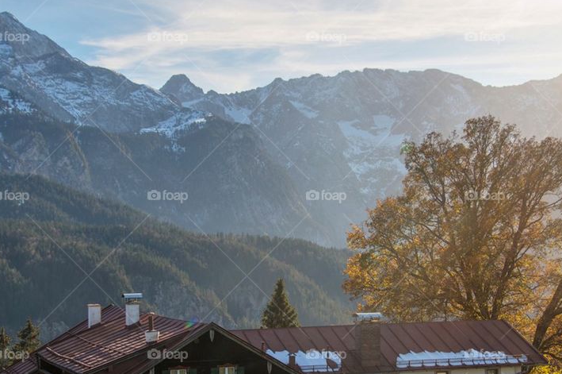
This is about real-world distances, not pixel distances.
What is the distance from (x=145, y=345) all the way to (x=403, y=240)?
22.1 m

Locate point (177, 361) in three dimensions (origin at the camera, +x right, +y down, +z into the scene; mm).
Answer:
(-4217, 7088, 32443)

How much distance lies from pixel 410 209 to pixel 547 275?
30.4 ft

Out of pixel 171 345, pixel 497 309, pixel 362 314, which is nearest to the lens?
pixel 171 345

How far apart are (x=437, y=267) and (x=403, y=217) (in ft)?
12.7

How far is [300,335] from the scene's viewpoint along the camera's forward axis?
40090 mm

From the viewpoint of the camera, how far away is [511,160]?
49233 millimetres

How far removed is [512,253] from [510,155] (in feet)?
20.1

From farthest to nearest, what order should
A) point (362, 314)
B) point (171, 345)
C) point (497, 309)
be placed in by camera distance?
1. point (497, 309)
2. point (362, 314)
3. point (171, 345)

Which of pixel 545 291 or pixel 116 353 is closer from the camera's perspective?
pixel 116 353

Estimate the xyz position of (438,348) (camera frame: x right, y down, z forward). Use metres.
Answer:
(8.08, 8.24, 40.46)

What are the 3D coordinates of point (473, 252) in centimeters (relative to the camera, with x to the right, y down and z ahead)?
(1178, 402, 4837)

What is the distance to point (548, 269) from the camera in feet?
163

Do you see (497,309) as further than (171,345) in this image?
Yes

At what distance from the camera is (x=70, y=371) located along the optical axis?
109 ft

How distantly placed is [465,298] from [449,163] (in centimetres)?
855

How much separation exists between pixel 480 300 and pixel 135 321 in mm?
22169

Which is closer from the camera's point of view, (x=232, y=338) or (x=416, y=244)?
(x=232, y=338)

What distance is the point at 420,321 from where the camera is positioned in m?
48.5

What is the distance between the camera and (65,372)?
1392 inches

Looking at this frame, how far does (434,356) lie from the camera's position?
39680mm

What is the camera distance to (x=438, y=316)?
5061 cm

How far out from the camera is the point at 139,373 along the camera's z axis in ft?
102
